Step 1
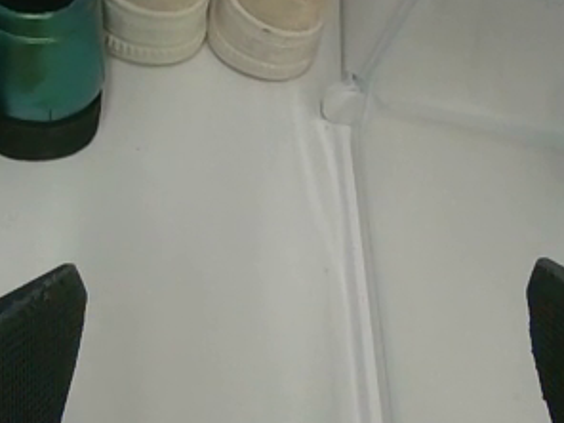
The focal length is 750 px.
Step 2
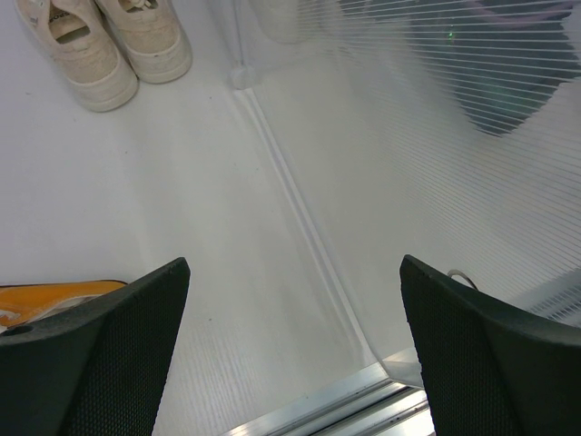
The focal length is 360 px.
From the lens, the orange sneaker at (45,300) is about 33.9 cm away.
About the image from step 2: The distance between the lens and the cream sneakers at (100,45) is 42.5 cm.
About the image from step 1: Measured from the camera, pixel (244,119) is 49.6 cm away.
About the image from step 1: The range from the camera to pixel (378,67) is 49.5 cm.
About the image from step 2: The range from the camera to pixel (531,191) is 44.7 cm.
